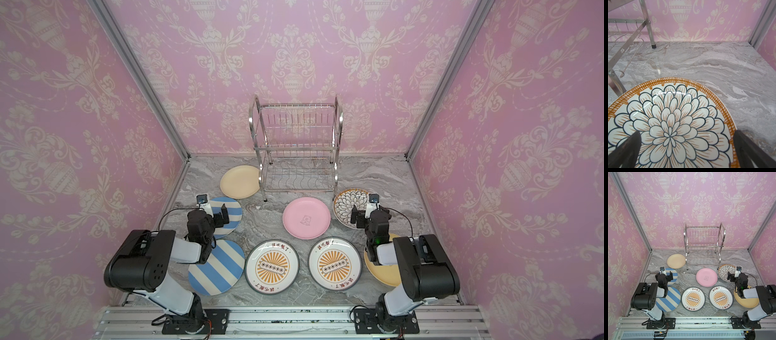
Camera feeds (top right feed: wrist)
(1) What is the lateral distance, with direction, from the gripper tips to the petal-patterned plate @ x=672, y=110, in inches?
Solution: 1.1 inches left, roughly.
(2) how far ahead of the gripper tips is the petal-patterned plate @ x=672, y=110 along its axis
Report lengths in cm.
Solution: 8.6 centimetres or so.
